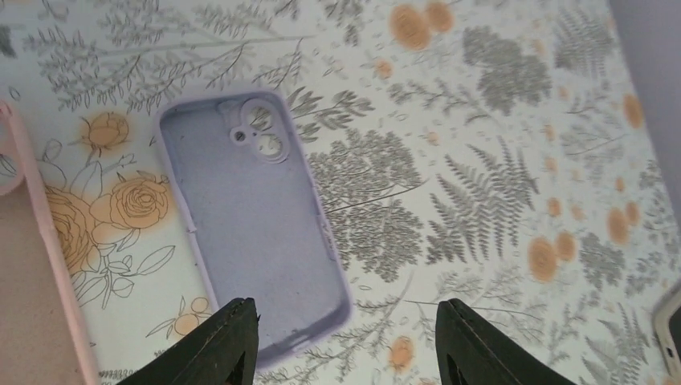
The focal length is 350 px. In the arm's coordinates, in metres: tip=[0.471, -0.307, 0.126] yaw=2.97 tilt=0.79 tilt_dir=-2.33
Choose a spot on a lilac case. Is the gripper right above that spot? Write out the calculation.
Lilac case: at (242, 182)
Where the gripper would land: (249, 289)
Offset right in the picture ≈ -0.006 m
Offset up in the picture ≈ 0.061 m
Picture right, in the arm's axes = (cos(yaw), sin(yaw)) = (cos(2.97), sin(2.97)) = (-0.985, 0.171)
Picture up, in the arm's axes = (-sin(yaw), cos(yaw)) = (-0.171, -0.985)
Move = offset right × picture right + offset up × picture up = -0.006 × (-0.985, 0.171) + 0.061 × (-0.171, -0.985) = (-0.005, -0.061) m
New position = tip + move = (0.471, -0.307) + (-0.005, -0.061) = (0.466, -0.368) m
Distance to move = √((-0.005)² + (-0.061)²) = 0.061 m
Lined up (within 0.02 m)? 0.061 ≥ 0.02, so no
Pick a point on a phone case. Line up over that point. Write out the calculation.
Phone case: at (46, 352)
Where the gripper would land: (249, 289)
Offset right in the picture ≈ -0.086 m
Offset up in the picture ≈ -0.022 m
Picture right, in the arm's axes = (cos(yaw), sin(yaw)) = (cos(2.97), sin(2.97)) = (-0.985, 0.171)
Picture up, in the arm's axes = (-sin(yaw), cos(yaw)) = (-0.171, -0.985)
Move = offset right × picture right + offset up × picture up = -0.086 × (-0.985, 0.171) + (-0.022) × (-0.171, -0.985) = (0.088, 0.007) m
New position = tip + move = (0.471, -0.307) + (0.088, 0.007) = (0.559, -0.300) m
Distance to move = √(0.088² + 0.007²) = 0.088 m
Lined up already (within 0.02 m)? 0.088 ≥ 0.02, so no
